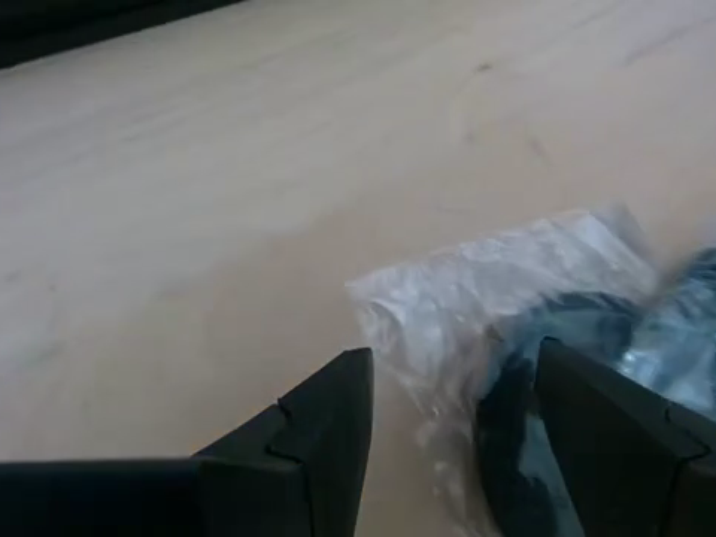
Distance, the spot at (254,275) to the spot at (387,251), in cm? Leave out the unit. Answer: 3.4
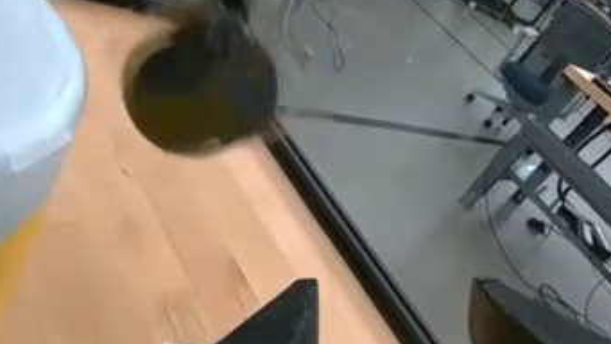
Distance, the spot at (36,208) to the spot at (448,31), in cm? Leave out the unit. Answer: 502.2
